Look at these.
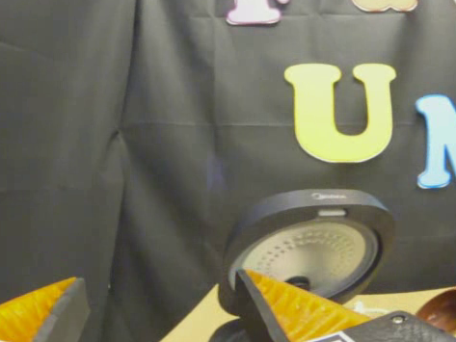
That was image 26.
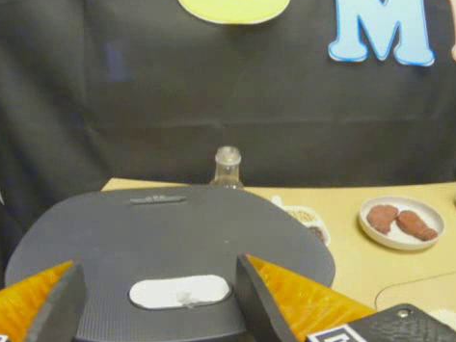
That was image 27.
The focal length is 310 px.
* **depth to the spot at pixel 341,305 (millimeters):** 108
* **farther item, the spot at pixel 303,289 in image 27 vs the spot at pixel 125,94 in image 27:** spot at pixel 125,94 in image 27
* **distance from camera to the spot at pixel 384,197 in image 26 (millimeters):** 841
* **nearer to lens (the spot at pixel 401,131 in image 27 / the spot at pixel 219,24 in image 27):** spot at pixel 219,24 in image 27
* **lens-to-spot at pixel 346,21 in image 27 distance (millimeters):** 684
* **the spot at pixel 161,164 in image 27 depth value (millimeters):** 804
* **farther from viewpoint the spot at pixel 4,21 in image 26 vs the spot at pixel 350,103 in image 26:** spot at pixel 350,103 in image 26
